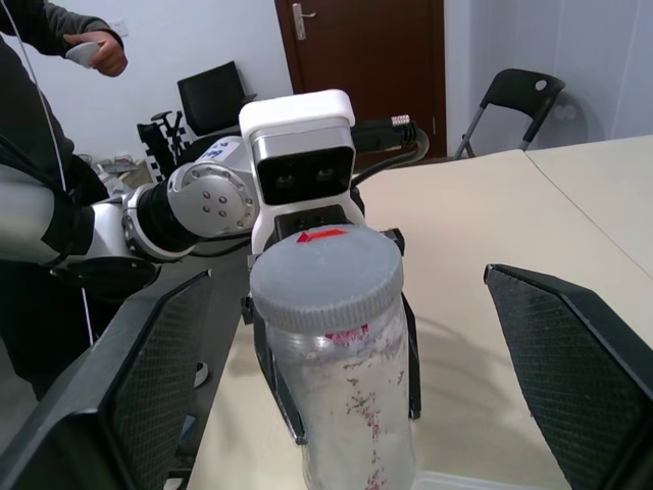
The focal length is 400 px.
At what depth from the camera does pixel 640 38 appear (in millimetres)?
897

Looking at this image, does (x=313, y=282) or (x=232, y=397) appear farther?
(x=232, y=397)

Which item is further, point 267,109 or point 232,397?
point 232,397

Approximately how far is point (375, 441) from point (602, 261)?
373mm

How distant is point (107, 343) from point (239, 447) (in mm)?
266

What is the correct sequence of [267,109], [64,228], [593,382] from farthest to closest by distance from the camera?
[64,228], [267,109], [593,382]

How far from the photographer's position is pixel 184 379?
82 millimetres

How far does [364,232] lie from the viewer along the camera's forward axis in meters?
0.140

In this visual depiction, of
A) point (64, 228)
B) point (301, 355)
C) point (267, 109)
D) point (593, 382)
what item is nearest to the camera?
point (593, 382)

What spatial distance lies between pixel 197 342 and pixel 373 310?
0.047m

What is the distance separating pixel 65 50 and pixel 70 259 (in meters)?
0.809

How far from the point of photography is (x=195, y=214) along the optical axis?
0.282 m

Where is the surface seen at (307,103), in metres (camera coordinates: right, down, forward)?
(-0.005, -0.056, 0.162)

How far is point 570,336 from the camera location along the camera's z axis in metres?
0.070

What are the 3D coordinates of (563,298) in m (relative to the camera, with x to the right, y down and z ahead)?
(0.044, 0.010, 0.072)

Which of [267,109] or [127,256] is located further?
[127,256]

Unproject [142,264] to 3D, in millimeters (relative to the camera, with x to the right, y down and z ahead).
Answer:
(-145, 19, 325)

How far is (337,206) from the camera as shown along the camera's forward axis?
7.80 inches

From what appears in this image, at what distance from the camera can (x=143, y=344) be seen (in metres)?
0.065

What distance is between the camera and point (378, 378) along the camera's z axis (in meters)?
0.121

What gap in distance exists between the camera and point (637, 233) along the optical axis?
1.389ft

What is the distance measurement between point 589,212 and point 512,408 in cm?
30.8

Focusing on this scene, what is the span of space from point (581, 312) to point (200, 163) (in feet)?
0.794
